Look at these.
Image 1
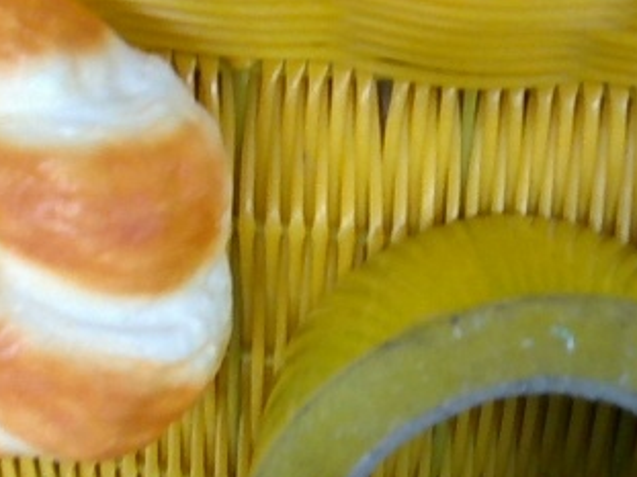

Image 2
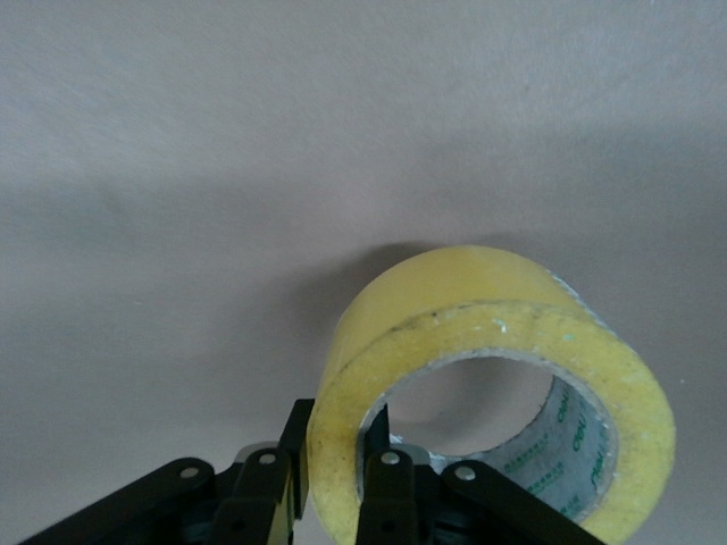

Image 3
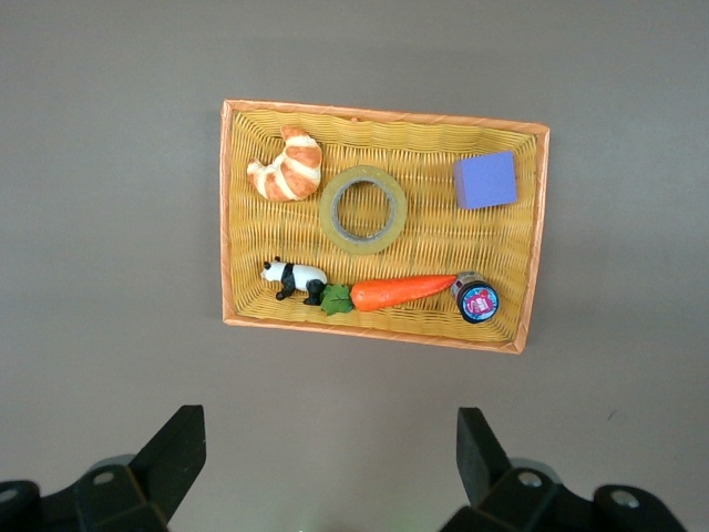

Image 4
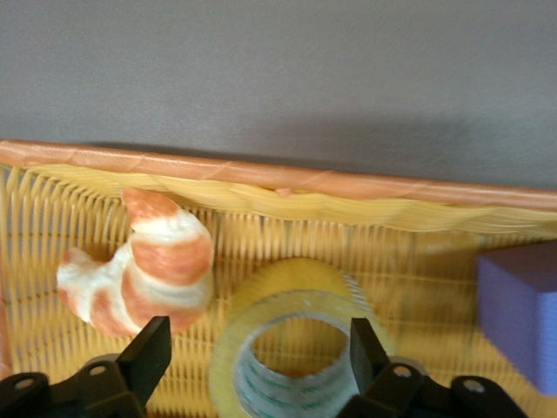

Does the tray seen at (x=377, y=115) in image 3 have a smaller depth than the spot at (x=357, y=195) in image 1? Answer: Nope
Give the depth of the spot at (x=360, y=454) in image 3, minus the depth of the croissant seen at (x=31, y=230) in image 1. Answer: 52.8 centimeters
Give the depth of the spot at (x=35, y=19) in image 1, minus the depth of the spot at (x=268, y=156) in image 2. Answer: -5.1 centimeters
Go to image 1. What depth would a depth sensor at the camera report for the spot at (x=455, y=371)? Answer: Around 12.7 centimeters
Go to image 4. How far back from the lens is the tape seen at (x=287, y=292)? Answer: Around 18.6 centimeters
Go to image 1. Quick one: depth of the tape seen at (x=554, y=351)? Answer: Around 12.5 centimeters
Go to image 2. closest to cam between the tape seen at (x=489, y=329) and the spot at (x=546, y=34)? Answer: The tape seen at (x=489, y=329)
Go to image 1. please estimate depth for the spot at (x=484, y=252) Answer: Around 14.8 centimeters
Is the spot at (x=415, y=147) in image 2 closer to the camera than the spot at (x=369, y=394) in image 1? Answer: Nope
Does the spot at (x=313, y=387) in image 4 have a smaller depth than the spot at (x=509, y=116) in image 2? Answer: Nope
